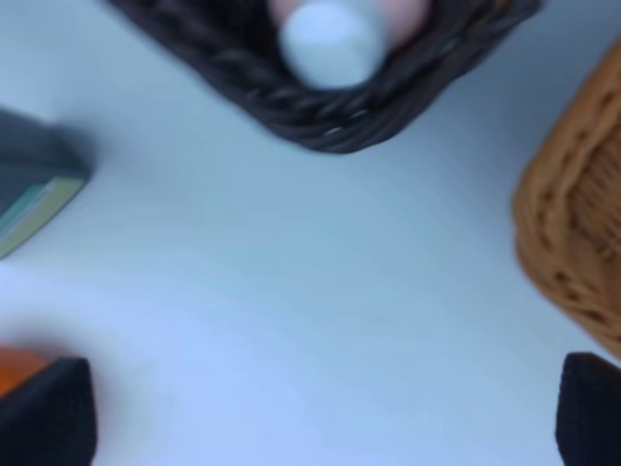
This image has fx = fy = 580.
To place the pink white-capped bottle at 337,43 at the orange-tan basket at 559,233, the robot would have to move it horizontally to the right in the image.
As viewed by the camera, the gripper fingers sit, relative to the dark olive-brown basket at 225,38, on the right.
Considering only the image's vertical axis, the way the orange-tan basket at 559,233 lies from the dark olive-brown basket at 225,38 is down.
